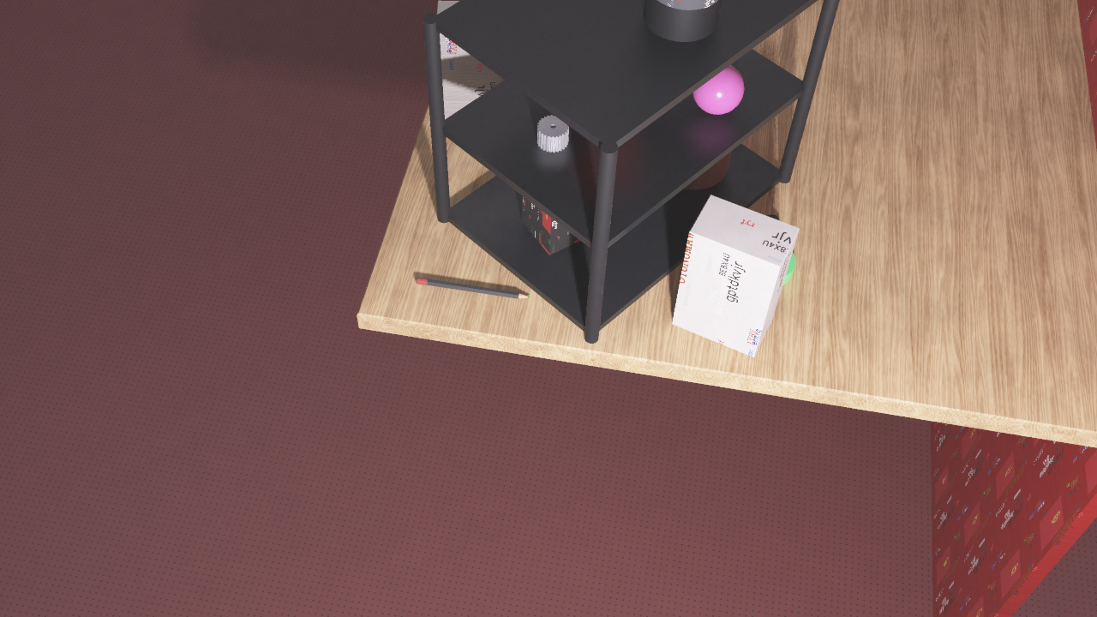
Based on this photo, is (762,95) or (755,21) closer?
(755,21)

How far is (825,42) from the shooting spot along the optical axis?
4.322 ft

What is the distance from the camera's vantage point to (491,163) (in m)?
1.29

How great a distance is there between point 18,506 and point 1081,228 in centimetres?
170.9

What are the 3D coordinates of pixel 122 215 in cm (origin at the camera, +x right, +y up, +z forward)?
(-86.2, 18.8, 243.1)

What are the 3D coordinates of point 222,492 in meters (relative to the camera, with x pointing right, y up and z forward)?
(-0.561, -0.316, 2.069)

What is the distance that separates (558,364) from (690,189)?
82.2 cm

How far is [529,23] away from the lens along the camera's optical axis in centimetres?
120.6

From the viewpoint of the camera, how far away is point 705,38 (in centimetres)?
119.9

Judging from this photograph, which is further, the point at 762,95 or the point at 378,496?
the point at 378,496

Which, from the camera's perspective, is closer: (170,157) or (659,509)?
(659,509)

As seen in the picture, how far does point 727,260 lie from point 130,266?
1.50 m

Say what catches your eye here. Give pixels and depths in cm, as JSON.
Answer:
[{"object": "ball", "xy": [721, 92], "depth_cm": 130.2}, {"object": "pencil", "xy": [470, 288], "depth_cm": 138.1}]

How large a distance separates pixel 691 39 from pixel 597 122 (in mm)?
149

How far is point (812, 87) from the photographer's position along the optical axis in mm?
1371

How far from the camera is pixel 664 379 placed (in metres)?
2.23

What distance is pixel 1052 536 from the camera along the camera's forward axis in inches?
58.51

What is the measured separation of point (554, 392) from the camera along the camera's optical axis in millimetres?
2206
